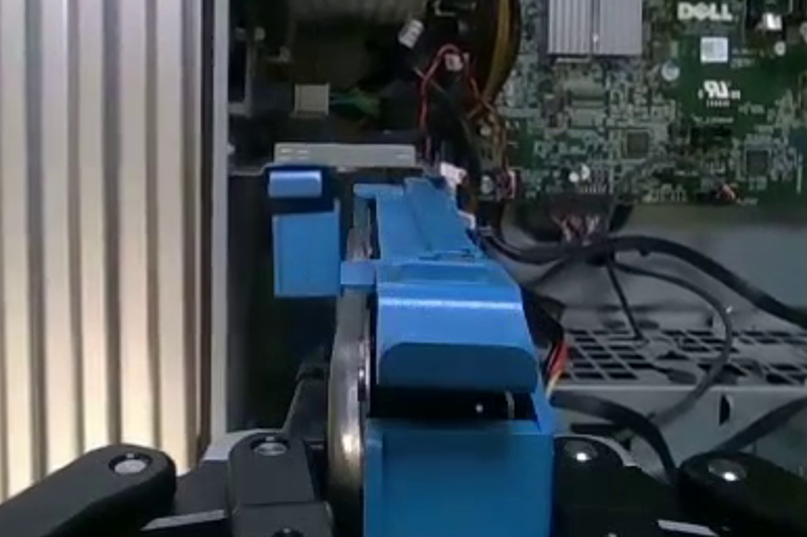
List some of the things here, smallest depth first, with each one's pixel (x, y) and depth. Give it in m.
- black cable: [586, 404]; 0.316 m
- black cable: [724, 358]; 0.320 m
- black cable: [469, 155]; 0.346 m

